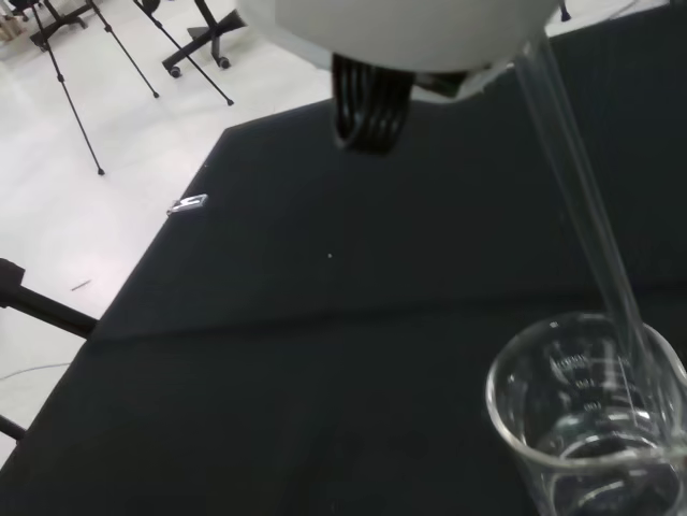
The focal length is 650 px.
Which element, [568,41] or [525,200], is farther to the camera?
[568,41]

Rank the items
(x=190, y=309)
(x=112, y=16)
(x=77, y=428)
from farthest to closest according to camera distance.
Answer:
(x=112, y=16) > (x=190, y=309) > (x=77, y=428)

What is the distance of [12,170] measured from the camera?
3.52 m

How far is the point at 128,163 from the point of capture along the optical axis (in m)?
2.90

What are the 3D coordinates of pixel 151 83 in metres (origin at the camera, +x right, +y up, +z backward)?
(-1.045, 0.946, -3.546)

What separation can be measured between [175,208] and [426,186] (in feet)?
0.96

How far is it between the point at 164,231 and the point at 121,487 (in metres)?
0.30

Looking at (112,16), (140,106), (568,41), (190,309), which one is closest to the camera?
(190,309)

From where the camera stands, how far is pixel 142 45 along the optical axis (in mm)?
4178

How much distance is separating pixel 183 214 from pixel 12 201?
9.440ft

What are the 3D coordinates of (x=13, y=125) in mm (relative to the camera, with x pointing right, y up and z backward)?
(-2085, 840, -4146)

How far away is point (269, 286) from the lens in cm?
52.7

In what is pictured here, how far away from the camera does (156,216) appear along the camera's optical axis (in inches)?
95.68

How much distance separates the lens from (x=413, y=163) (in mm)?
573

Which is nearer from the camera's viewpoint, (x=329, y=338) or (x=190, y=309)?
(x=329, y=338)

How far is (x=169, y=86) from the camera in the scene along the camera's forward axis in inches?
133.99

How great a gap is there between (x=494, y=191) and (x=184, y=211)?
13.34 inches

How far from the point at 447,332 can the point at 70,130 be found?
11.808ft

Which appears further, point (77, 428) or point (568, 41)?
point (568, 41)

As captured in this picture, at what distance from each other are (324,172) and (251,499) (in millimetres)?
331

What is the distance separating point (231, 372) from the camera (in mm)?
471

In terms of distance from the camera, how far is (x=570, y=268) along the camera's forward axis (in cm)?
41.1

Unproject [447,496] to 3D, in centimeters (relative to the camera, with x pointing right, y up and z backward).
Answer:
(5.1, -12.0, -33.5)
